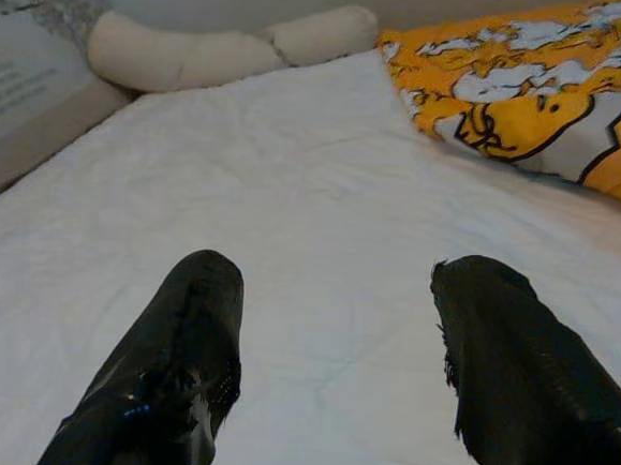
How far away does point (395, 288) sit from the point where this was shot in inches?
14.8
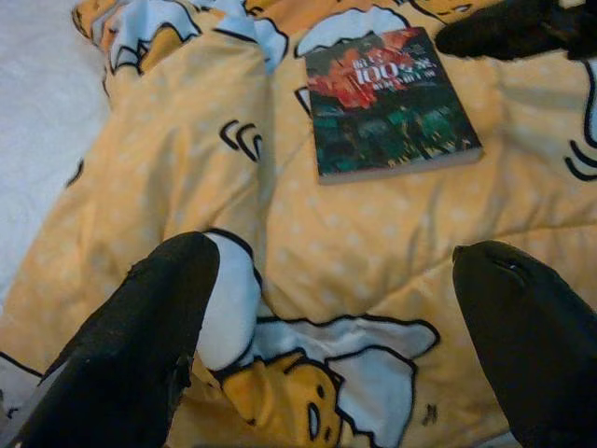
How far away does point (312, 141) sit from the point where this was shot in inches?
14.7
